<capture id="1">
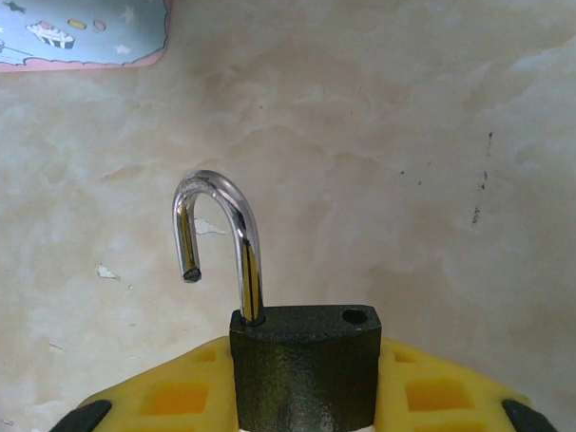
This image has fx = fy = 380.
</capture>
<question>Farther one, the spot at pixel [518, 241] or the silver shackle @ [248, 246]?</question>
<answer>Between the spot at pixel [518, 241] and the silver shackle @ [248, 246], the more distant from the lens is the spot at pixel [518, 241].</answer>
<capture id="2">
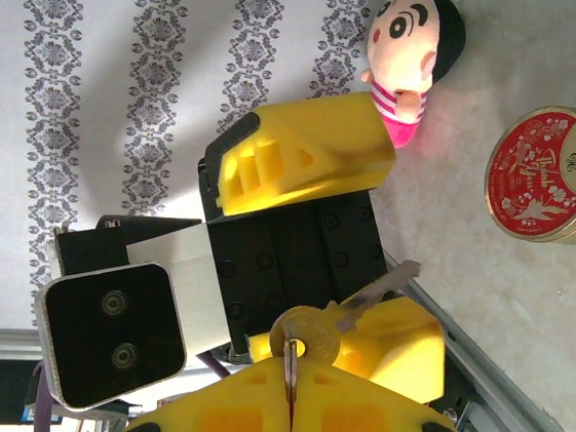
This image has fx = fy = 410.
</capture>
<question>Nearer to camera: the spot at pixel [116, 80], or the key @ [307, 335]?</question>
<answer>For the spot at pixel [116, 80] versus the key @ [307, 335], closer to the camera is the key @ [307, 335].</answer>
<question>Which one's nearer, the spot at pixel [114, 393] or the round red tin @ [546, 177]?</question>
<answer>In the depth comparison of the spot at pixel [114, 393] and the round red tin @ [546, 177], the closer one is the spot at pixel [114, 393].</answer>
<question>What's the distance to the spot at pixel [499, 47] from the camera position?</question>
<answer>In this image, the depth of the spot at pixel [499, 47] is roughly 39.9 centimetres.</answer>
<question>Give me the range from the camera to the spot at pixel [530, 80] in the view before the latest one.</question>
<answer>The z-distance from the camera to the spot at pixel [530, 80] in the view before the latest one is 14.8 centimetres.</answer>
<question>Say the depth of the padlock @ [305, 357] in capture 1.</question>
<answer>The camera depth at the padlock @ [305, 357] in capture 1 is 7.6 centimetres.</answer>
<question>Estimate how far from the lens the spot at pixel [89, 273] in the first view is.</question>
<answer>The camera sees the spot at pixel [89, 273] in the first view at a depth of 17.5 centimetres.</answer>
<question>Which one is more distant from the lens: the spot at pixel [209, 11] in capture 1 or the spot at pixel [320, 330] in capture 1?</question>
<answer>Of the spot at pixel [209, 11] in capture 1 and the spot at pixel [320, 330] in capture 1, the one sitting further away is the spot at pixel [209, 11] in capture 1.</answer>
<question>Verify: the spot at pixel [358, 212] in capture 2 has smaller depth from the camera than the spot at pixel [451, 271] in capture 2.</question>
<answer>Yes</answer>
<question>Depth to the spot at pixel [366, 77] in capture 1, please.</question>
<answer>The distance between the lens and the spot at pixel [366, 77] in capture 1 is 16.0 centimetres.</answer>
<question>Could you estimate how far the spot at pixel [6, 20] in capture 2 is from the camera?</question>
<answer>From where the picture was taken, the spot at pixel [6, 20] in capture 2 is about 53.3 centimetres away.</answer>
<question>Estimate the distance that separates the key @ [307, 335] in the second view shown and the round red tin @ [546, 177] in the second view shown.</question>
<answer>The distance separating the key @ [307, 335] in the second view shown and the round red tin @ [546, 177] in the second view shown is roughly 26.3 centimetres.</answer>
